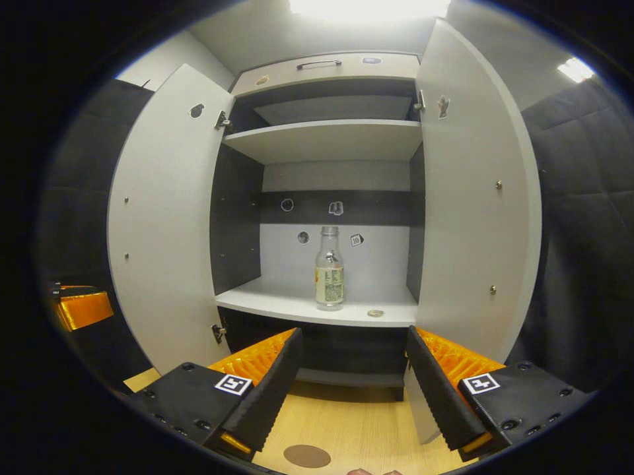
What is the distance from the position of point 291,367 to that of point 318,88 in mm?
607

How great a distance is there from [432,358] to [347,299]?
0.467m

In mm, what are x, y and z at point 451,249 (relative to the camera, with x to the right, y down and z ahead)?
(171, 16, 231)

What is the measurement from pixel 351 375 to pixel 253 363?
1.765 feet

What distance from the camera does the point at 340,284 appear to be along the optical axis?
1.490 feet

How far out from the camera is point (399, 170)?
641mm

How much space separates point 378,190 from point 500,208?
56.3 centimetres

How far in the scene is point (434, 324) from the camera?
267 mm

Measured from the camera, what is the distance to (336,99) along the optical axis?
1.543 feet

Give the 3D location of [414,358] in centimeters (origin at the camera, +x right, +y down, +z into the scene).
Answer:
(5.9, 8.9, 10.5)

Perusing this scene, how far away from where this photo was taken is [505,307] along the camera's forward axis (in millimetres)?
102

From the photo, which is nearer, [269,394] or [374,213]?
[269,394]

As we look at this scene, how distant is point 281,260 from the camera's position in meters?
0.722

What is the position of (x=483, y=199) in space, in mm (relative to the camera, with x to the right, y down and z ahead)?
(151, -42, 149)

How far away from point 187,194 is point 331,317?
16.68 inches

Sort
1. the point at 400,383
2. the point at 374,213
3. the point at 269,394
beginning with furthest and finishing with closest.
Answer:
1. the point at 374,213
2. the point at 400,383
3. the point at 269,394

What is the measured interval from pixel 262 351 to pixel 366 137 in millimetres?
504

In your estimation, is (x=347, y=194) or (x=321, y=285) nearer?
(x=321, y=285)

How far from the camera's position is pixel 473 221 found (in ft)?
0.554

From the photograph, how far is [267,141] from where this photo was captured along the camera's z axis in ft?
1.571

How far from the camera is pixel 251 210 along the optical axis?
661mm

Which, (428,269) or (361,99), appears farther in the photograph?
(361,99)

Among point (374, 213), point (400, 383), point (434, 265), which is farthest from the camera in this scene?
point (374, 213)
